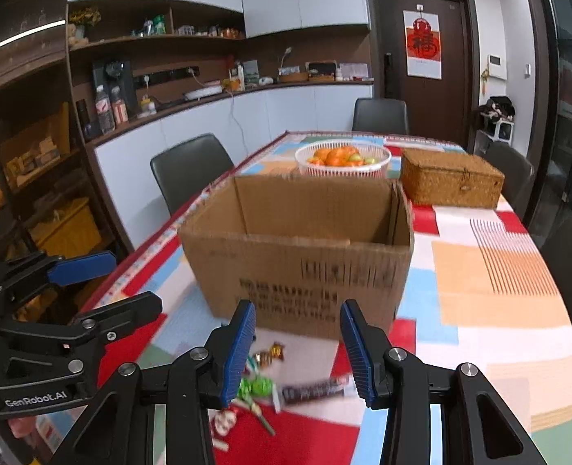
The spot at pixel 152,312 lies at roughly 0.12 m from the camera.
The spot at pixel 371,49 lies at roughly 1.63 m from the camera.
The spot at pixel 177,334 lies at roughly 0.31 m from the camera.
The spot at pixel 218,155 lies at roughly 1.05 m from the camera.
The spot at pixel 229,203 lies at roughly 0.35 m from the camera.
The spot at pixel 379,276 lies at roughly 0.20 m from the camera.
